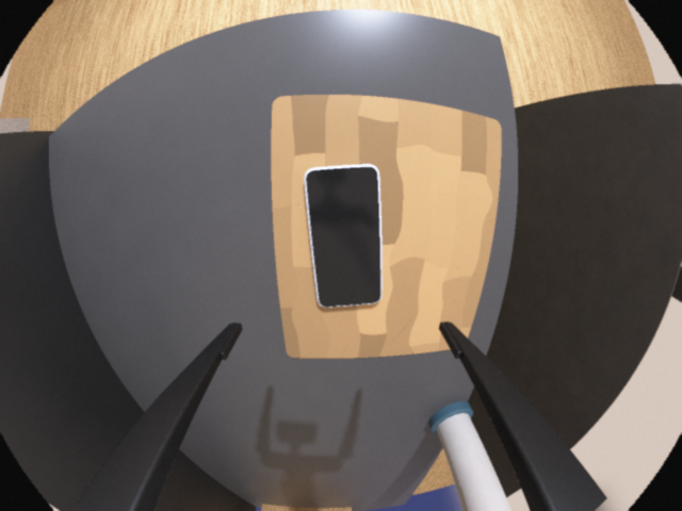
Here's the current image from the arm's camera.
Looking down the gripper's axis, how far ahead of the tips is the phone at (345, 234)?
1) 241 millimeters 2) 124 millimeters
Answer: 2
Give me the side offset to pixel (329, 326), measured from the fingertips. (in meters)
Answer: Left: 0.013 meters
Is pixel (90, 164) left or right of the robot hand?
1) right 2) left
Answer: 2
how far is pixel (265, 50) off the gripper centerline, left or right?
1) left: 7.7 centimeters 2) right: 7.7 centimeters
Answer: 1
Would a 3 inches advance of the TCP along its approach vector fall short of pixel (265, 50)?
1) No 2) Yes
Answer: 2
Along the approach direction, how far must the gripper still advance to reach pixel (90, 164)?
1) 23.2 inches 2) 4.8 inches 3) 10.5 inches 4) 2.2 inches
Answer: 2
